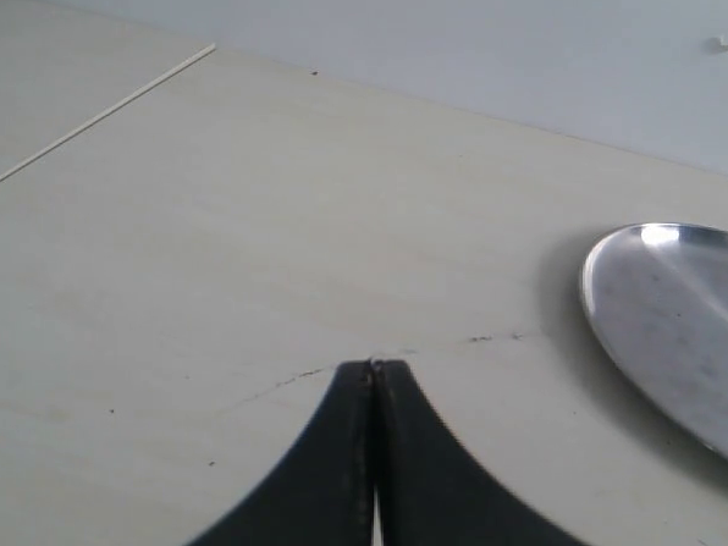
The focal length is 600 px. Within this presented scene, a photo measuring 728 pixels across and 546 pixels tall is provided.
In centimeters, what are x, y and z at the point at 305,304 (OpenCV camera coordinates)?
(-3.7, 2.0, 38.9)

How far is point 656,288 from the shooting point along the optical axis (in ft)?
1.474

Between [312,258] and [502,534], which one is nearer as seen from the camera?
[502,534]

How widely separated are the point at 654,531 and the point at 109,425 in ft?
0.887

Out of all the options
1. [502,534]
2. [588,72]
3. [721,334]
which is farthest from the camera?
[588,72]

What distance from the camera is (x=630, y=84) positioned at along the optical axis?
0.607 metres

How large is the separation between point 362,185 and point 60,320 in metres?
0.259

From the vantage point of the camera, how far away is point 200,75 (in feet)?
2.108

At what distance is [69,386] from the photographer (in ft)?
1.037

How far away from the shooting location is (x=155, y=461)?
0.954 feet

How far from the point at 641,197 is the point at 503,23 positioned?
0.724ft

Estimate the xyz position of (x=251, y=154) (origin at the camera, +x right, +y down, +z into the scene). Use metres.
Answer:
(-0.100, -0.105, 0.526)

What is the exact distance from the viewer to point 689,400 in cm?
36.9

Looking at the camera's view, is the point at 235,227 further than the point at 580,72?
No

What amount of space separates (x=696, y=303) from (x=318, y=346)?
28.3 centimetres

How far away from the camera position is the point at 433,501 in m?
0.071

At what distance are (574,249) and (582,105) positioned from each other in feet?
0.745

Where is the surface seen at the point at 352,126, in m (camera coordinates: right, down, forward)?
(-0.012, -0.147, 0.598)

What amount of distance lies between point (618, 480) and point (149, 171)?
1.288ft

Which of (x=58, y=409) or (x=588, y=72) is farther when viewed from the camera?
(x=588, y=72)

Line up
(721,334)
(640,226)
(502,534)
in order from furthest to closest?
(640,226)
(721,334)
(502,534)

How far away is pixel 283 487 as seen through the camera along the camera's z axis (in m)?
0.075

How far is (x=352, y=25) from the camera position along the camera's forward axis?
648 millimetres
